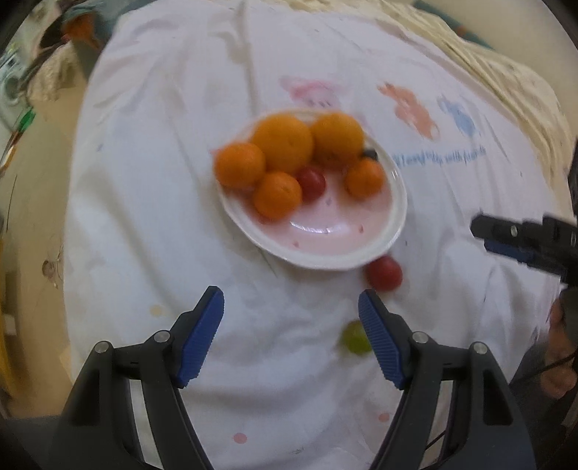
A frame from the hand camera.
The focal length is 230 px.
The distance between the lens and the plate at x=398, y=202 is 224 mm.
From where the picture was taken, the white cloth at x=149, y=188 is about 184 mm away.
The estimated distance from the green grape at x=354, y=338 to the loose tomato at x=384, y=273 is 65 mm.
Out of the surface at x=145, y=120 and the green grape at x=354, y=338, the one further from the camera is the surface at x=145, y=120.
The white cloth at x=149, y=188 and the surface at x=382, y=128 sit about 301 mm from each other.
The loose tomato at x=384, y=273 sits 194 mm from the camera.
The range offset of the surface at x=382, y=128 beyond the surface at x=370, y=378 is 110 mm.
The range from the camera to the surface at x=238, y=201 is 195 mm.
